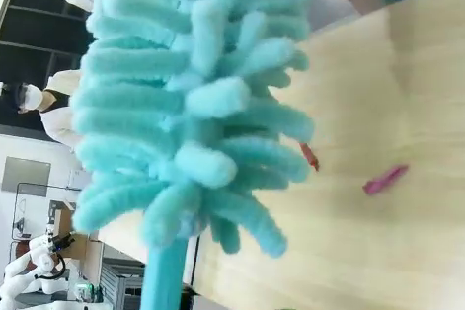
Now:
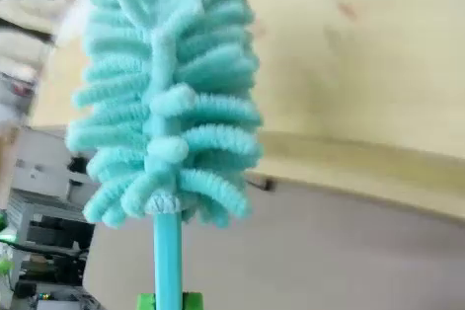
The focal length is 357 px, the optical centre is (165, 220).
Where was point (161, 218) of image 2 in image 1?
moved
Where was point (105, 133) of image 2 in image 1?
moved
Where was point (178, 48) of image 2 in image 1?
moved
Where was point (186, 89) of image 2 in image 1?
moved
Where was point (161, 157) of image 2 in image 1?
moved
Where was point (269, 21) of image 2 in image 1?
[416, 161]
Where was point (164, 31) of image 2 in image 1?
moved
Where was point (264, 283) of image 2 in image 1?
out of view
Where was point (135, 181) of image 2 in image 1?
moved
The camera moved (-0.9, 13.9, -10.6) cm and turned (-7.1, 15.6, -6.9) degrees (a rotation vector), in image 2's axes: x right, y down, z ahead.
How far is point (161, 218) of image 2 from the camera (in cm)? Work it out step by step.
Same point in image 1: it moved, so can't triangulate
Depth ≈ 11.9 cm
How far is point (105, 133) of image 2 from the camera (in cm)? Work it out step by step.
Same point in image 1: it moved, so can't triangulate
Depth ≈ 11.7 cm
